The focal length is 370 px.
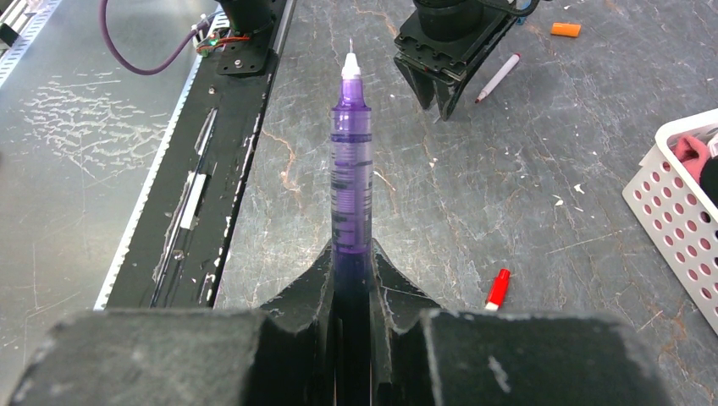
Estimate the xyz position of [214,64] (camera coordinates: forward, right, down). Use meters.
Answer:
(0.519, -0.203, -0.199)

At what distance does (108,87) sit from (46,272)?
0.282m

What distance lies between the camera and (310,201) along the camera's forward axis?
39.4cm

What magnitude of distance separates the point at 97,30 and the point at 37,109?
0.173 metres

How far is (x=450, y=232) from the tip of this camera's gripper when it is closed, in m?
0.224

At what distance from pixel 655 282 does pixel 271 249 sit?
347 mm

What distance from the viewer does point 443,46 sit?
32.7 cm

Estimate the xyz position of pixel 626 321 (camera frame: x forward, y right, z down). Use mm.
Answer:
(294, 219, 96)

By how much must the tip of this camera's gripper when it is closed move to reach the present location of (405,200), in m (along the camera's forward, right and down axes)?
(0.227, 0.052, -0.020)

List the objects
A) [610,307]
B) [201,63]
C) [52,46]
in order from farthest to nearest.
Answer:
1. [52,46]
2. [201,63]
3. [610,307]

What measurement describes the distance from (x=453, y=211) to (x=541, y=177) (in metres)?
0.095

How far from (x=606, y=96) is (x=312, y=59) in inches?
14.00

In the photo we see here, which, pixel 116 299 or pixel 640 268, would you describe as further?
pixel 116 299

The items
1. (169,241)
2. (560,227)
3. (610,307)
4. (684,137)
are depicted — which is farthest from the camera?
(169,241)

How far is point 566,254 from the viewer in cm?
32.7

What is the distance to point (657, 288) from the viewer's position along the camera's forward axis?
302mm

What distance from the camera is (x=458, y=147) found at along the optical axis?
15.55 inches

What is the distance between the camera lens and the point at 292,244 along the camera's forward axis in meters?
0.375

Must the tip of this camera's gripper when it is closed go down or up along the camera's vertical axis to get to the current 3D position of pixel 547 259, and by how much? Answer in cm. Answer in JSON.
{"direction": "down", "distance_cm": 3.3}

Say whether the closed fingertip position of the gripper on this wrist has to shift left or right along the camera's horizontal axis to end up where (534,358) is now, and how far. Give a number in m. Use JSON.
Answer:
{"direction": "right", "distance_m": 0.017}

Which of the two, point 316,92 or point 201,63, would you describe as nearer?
point 316,92

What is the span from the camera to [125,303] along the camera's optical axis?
0.373 metres

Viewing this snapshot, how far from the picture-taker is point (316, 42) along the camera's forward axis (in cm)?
51.1

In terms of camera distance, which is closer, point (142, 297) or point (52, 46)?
point (142, 297)

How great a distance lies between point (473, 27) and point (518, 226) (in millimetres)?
184

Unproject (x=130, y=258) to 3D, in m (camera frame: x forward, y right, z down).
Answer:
(0.396, -0.246, 0.059)

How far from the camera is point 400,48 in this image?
348 mm
